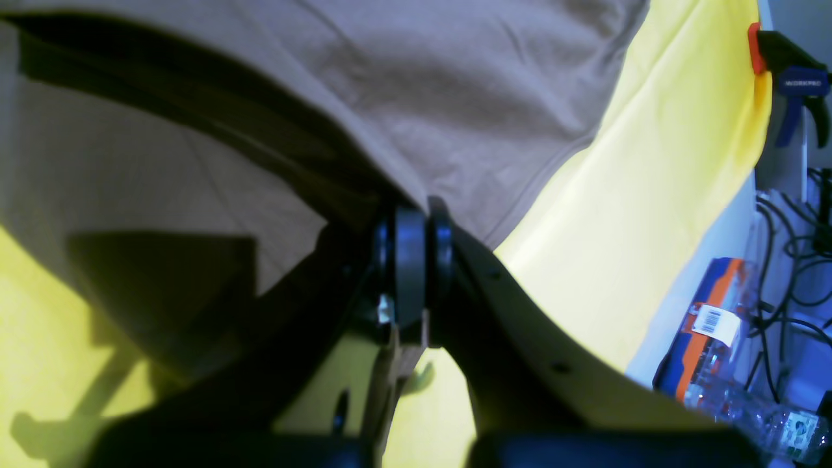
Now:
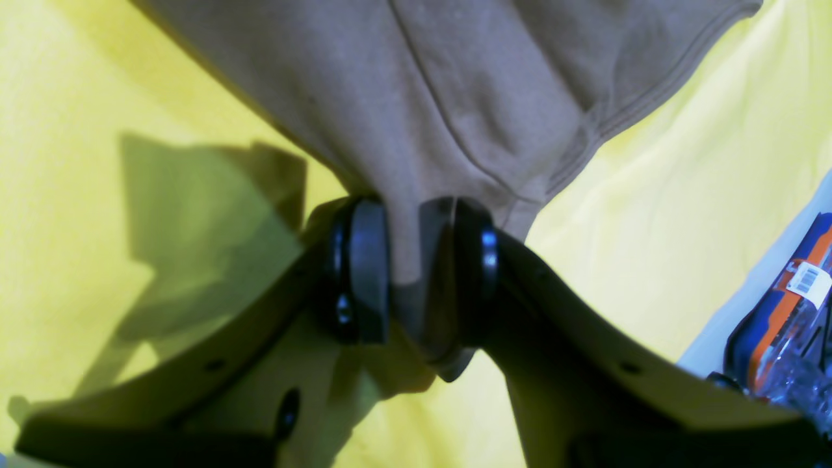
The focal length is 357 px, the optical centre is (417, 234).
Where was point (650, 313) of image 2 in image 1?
hidden
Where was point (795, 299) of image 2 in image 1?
[703, 340]
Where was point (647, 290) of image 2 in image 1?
hidden
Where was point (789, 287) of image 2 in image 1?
[694, 329]
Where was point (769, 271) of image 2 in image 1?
[673, 320]
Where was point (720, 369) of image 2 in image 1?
hidden
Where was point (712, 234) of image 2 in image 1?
[601, 309]
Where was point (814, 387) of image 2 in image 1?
[757, 414]
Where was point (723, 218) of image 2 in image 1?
[605, 294]
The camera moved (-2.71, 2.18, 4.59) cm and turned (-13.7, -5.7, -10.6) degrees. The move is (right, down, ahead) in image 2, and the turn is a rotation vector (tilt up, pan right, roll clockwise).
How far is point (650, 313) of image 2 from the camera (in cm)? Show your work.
In image 1: hidden, so can't triangulate
Estimated depth ~ 24.7 cm
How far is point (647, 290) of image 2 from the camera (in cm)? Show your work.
In image 1: hidden, so can't triangulate
Estimated depth ~ 23.0 cm
